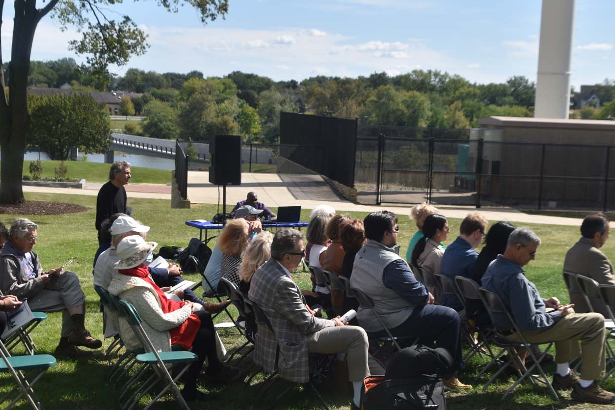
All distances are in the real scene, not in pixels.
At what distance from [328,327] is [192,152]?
198 feet

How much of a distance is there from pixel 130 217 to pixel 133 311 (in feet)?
4.45

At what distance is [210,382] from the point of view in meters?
6.13

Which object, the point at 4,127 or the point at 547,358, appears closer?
the point at 547,358

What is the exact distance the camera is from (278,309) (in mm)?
5557

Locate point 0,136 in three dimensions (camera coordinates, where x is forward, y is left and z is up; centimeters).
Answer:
(2132, 895, 200)

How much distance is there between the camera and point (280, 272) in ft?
18.3

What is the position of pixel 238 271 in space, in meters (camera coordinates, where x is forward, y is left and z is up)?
(6.70, 0.63, -0.61)

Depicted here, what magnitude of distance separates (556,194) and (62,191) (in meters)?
17.8

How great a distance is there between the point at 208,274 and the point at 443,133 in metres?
36.8

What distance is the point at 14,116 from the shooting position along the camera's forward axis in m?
20.8

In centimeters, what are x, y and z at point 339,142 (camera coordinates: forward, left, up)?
(2682, -116, 229)

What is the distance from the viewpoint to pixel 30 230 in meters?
6.47

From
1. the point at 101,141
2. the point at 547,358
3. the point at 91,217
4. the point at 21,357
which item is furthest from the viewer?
the point at 101,141

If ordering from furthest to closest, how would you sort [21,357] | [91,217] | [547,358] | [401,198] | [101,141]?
[101,141]
[401,198]
[91,217]
[547,358]
[21,357]

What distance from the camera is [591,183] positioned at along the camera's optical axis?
24.3 m

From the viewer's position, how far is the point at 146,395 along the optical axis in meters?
5.78

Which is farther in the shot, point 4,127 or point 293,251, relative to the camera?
point 4,127

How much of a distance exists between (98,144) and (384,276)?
177ft

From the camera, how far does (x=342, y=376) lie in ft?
19.7

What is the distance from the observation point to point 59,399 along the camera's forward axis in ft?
18.4

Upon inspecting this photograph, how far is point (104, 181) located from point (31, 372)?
37.1 meters

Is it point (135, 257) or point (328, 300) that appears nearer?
point (135, 257)
